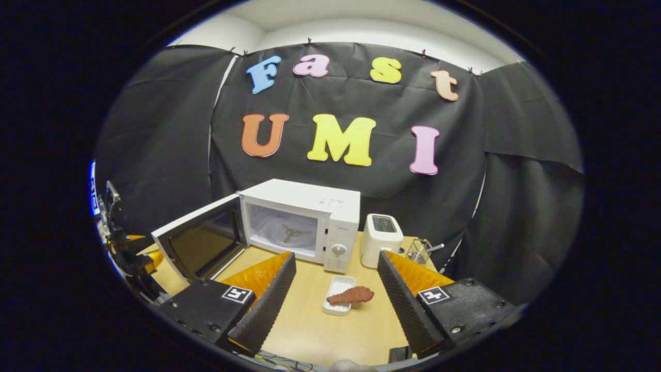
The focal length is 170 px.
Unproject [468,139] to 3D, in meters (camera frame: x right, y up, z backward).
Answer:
(0.823, 0.350, -0.695)

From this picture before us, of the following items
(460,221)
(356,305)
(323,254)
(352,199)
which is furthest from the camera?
(460,221)

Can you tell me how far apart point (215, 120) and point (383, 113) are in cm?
116.5

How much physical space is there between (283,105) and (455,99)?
43.12 inches

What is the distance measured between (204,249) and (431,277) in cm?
52.1

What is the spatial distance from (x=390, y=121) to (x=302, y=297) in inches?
39.38

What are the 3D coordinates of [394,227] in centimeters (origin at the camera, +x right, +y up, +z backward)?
(23.6, -16.0, -58.0)

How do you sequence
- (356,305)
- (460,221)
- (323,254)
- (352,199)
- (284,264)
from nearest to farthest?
(284,264) < (356,305) < (323,254) < (352,199) < (460,221)

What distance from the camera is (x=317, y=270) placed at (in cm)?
50.9

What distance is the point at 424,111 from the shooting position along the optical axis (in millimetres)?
743

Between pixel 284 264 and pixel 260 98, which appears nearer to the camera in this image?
pixel 284 264

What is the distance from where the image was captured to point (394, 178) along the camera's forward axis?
0.858 m

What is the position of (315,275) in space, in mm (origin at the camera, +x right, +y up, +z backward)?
(-57, -326, -484)

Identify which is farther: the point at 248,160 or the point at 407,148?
the point at 248,160

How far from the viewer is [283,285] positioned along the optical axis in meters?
0.103

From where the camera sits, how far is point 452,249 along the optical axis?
85.3 cm

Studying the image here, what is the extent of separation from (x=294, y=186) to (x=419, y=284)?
0.672m

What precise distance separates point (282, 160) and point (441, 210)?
101.9 centimetres

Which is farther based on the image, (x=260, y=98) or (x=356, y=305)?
(x=260, y=98)

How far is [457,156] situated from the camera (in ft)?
2.430

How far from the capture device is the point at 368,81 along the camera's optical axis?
0.765 meters

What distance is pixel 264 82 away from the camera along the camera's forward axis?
0.804 metres

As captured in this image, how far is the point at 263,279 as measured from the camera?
92mm
